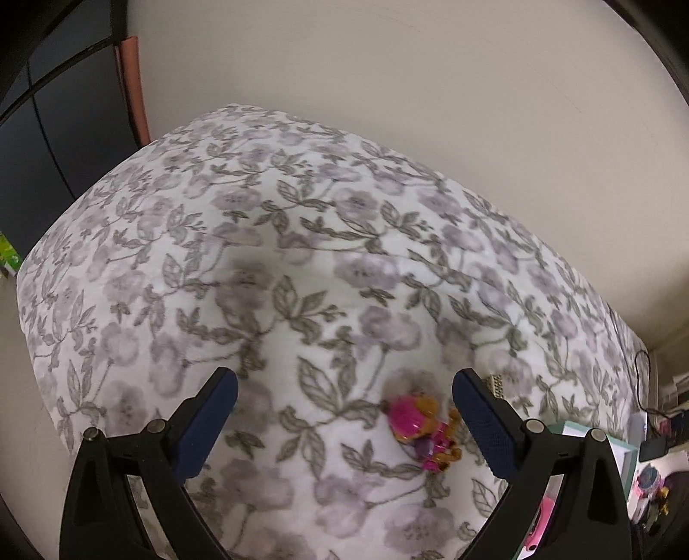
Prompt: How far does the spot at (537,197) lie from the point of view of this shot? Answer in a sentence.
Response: In camera coordinates, the spot at (537,197) has a depth of 352 millimetres.

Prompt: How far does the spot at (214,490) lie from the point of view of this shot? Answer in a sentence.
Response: In camera coordinates, the spot at (214,490) has a depth of 162 millimetres.

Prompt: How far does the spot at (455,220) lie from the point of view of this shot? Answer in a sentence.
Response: In camera coordinates, the spot at (455,220) has a depth of 361 millimetres.

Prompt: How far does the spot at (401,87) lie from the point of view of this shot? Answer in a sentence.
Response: In camera coordinates, the spot at (401,87) has a depth of 358 millimetres.

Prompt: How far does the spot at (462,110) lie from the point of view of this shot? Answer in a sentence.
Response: In camera coordinates, the spot at (462,110) has a depth of 332 millimetres.

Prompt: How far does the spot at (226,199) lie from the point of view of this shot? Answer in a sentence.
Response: In camera coordinates, the spot at (226,199) has a depth of 327 millimetres.

